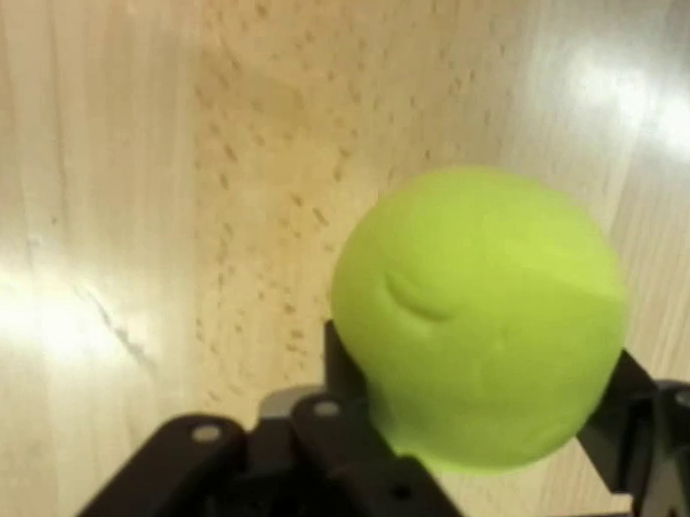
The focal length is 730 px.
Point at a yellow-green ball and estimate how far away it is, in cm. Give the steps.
Pixel: (480, 303)
Edge pixels: (429, 174), (542, 458)
Span in the image = √((542 - 429)² + (458 - 174)²) = 306 px
Physical span ≈ 5.6 cm
Distance = focal length × physical span / span in the image = 730 × 5.6 / 306 = 13.4 cm
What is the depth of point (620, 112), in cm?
21.0
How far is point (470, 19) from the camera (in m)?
0.188
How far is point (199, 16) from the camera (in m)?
0.174
